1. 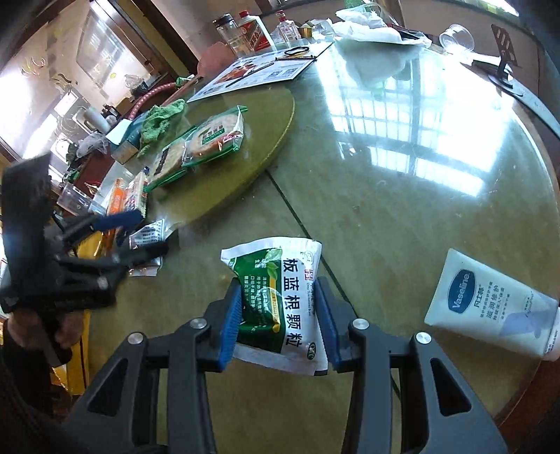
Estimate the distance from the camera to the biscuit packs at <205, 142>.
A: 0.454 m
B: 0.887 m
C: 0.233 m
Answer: C
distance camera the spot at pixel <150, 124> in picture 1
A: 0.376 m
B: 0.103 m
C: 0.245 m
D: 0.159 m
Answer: A
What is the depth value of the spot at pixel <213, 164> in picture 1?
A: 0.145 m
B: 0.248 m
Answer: B
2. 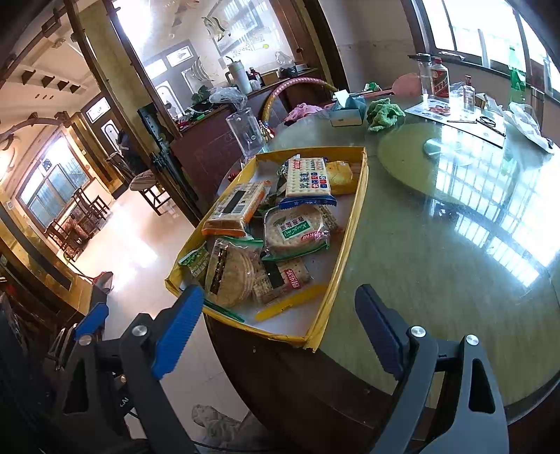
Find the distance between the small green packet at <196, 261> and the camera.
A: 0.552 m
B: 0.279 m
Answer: B
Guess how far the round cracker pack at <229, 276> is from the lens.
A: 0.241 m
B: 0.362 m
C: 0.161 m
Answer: A
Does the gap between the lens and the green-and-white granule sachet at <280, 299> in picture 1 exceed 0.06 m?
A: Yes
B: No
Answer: A
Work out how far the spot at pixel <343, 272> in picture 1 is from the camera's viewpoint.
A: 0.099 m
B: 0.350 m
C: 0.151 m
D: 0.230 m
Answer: C
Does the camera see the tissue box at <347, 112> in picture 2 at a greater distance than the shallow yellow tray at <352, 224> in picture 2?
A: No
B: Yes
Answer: B
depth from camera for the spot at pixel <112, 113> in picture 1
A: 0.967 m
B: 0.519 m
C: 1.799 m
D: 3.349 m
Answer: A
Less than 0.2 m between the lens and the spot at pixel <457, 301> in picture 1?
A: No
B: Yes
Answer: B
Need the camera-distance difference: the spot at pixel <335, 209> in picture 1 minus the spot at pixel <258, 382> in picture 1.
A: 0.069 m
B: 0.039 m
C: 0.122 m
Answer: B
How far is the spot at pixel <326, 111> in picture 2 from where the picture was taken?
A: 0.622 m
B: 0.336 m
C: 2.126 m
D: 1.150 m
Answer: A
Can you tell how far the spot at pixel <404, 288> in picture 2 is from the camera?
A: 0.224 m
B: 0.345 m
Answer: A
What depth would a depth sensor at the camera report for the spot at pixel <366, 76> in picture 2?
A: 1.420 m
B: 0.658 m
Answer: A
